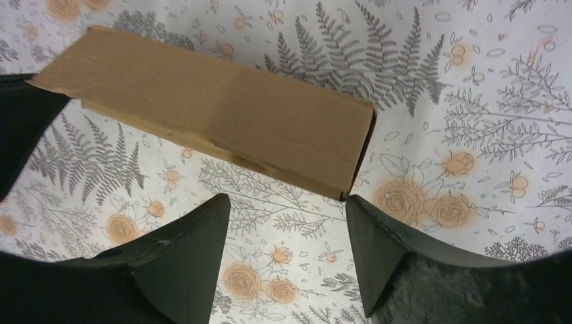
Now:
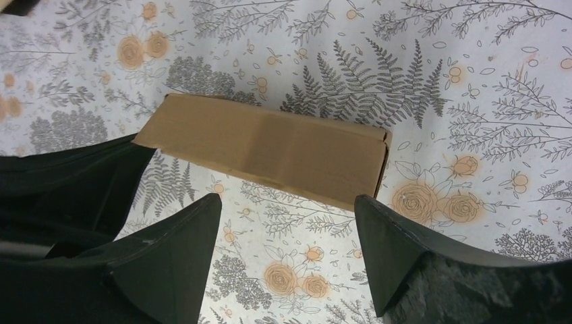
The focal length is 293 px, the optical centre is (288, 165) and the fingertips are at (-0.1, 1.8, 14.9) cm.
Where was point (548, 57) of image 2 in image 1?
[568, 39]
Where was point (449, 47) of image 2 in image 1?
[454, 20]
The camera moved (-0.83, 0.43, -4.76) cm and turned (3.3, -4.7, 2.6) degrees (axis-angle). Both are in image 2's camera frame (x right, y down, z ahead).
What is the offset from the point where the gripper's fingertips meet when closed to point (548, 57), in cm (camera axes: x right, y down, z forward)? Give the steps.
In image 1: (568, 39)
Lens distortion: small
Corrected for the turn = (568, 39) rotated by (-3.3, 4.7, -2.6) degrees = (604, 35)
Shift in x = 604 - 548 = 56 px
Pixels from centre = 604 - 288 = 316 px
Depth = (focal length * move right - pixels from centre * move ahead) / shift = (293 * (-0.83) - 316 * (-4.76)) / 56 = (-243.19 - (-1504.16)) / 56 = 1260.97 / 56 = 22.5 cm
Right of the camera ≈ 20.3 cm
Down from the camera ≈ -8.4 cm
Offset = (right, down, depth) - fingertips = (20.3, -8.4, 22.5) - (-0.1, 1.8, 14.9) = (20.4, -10.2, 7.6) cm
Would the fingertips close on that exact spot? no
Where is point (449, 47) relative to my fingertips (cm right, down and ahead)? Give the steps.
In image 1: (454, 20)
Lens distortion: small
Corrected for the turn = (454, 20) rotated by (-3.3, 4.7, -2.6) degrees = (475, 26)
Shift in x = 475 - 449 = 26 px
Pixels from centre = 475 - 288 = 187 px
Depth = (focal length * move right - pixels from centre * move ahead) / shift = (293 * (-0.83) - 187 * (-4.76)) / 26 = (-243.19 - (-890.12)) / 26 = 646.93 / 26 = 24.9 cm
Right of the camera ≈ 13.9 cm
Down from the camera ≈ -10.1 cm
Offset = (right, down, depth) - fingertips = (13.9, -10.1, 24.9) - (-0.1, 1.8, 14.9) = (14.0, -11.9, 10.0) cm
Would the fingertips close on that exact spot? no
